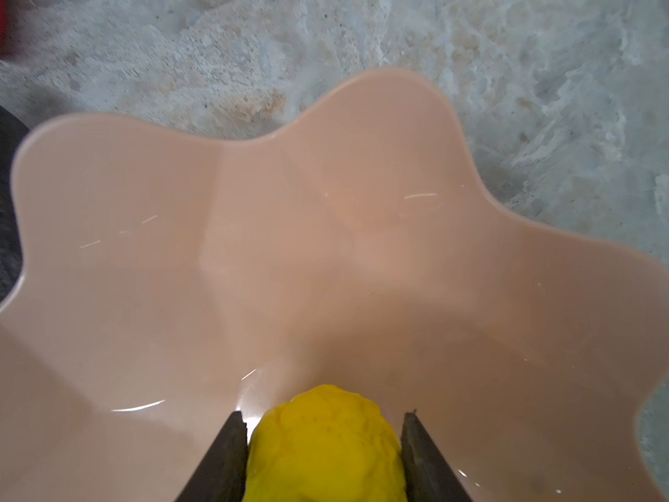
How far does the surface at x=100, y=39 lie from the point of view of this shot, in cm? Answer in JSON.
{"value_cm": 15.1}

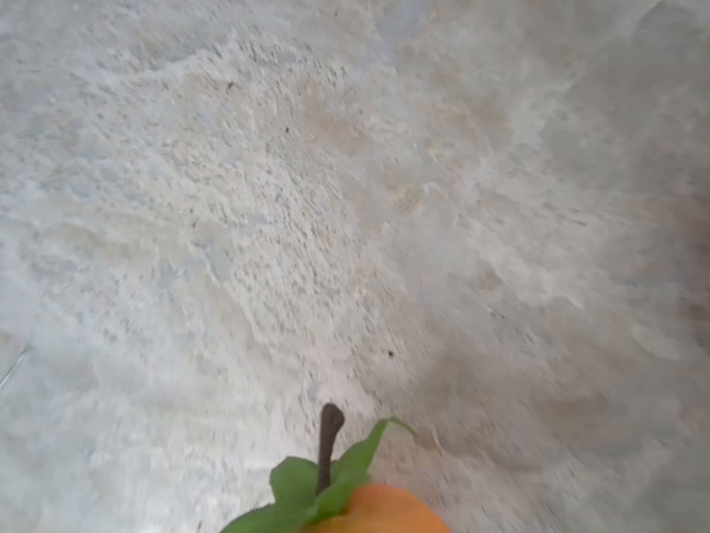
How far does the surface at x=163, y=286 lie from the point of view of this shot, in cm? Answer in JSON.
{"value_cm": 15.6}

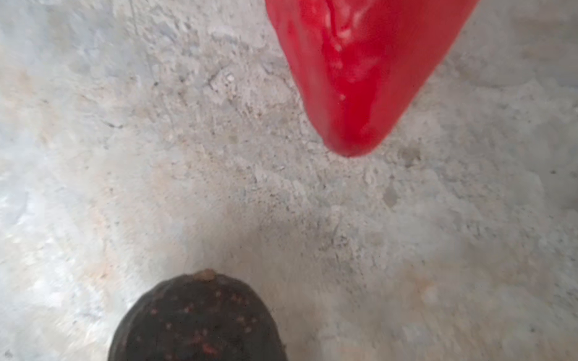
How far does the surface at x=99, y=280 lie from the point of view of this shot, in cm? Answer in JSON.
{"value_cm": 12.7}

